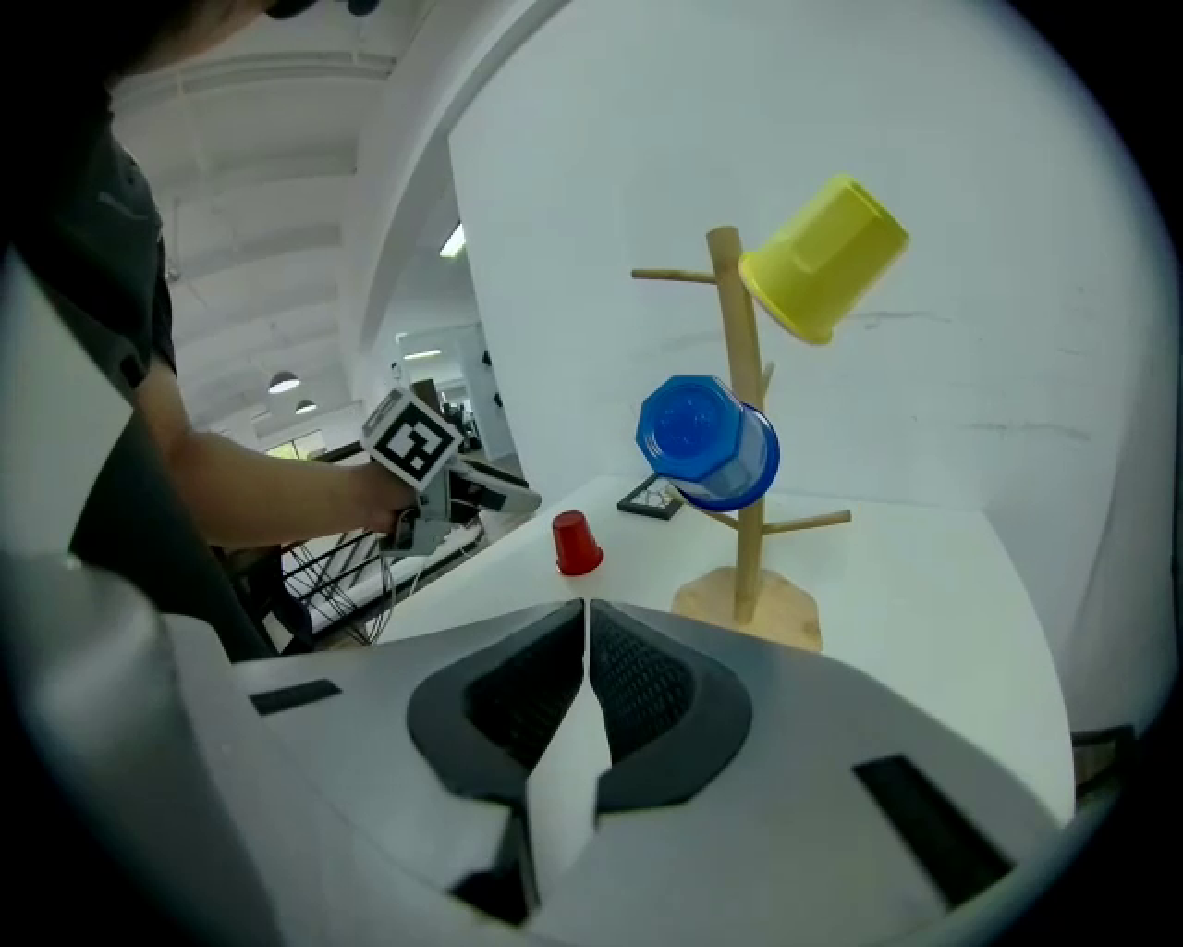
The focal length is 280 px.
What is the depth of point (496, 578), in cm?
42.0
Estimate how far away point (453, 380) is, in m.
4.203
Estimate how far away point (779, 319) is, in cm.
12.0
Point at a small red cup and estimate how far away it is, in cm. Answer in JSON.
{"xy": [577, 542], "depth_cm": 38.4}
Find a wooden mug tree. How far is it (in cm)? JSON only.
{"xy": [745, 570], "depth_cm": 21.6}
